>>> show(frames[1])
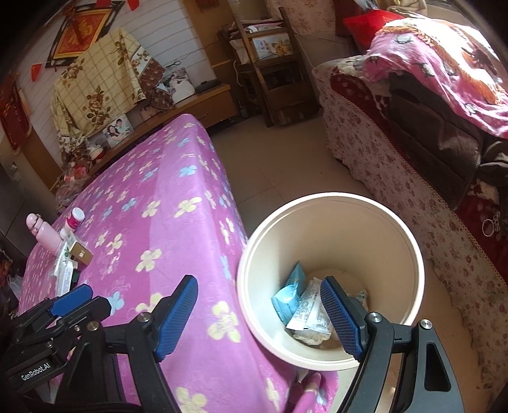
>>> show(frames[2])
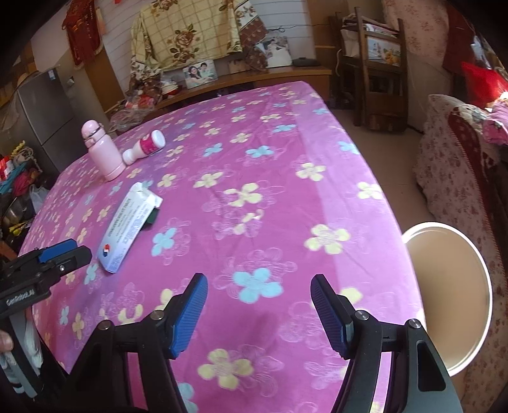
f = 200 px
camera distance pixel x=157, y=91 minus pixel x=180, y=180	81 cm
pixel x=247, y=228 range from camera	21 cm
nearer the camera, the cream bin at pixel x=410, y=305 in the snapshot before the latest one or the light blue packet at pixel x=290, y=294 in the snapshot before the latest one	The cream bin
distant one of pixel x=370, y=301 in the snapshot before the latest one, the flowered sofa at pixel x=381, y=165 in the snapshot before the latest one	The flowered sofa at pixel x=381, y=165 in the snapshot before the latest one
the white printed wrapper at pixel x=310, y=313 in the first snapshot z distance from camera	34 cm
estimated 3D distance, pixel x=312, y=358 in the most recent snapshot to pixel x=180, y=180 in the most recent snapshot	29 cm
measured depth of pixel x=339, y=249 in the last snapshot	17 cm
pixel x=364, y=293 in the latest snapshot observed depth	14 cm
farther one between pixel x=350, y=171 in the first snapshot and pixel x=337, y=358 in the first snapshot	Pixel x=350, y=171 in the first snapshot
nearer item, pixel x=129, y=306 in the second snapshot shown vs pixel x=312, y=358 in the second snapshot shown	Pixel x=312, y=358 in the second snapshot shown
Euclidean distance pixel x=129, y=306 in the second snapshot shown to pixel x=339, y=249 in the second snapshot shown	23 cm
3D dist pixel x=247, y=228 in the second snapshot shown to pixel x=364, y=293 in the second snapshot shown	13 cm
